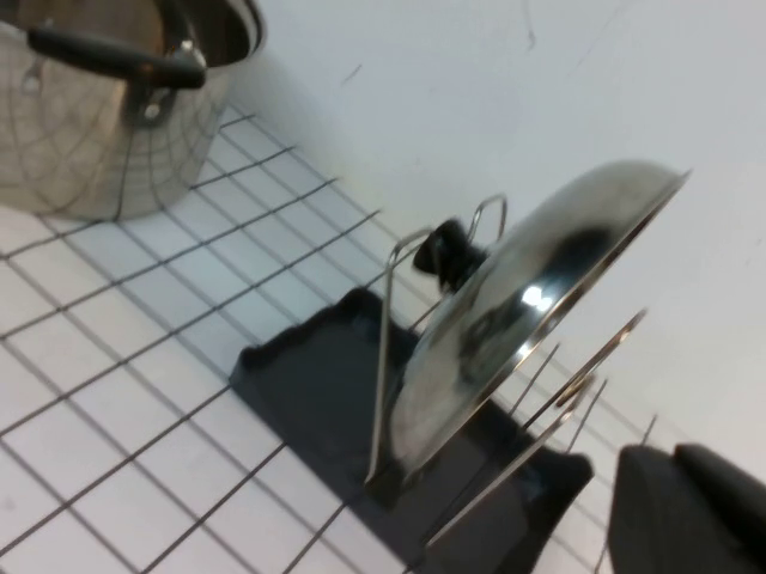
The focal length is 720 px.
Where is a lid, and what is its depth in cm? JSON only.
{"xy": [487, 325], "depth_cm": 27.6}
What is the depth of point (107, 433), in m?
0.384
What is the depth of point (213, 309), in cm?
48.0
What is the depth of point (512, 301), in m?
0.271
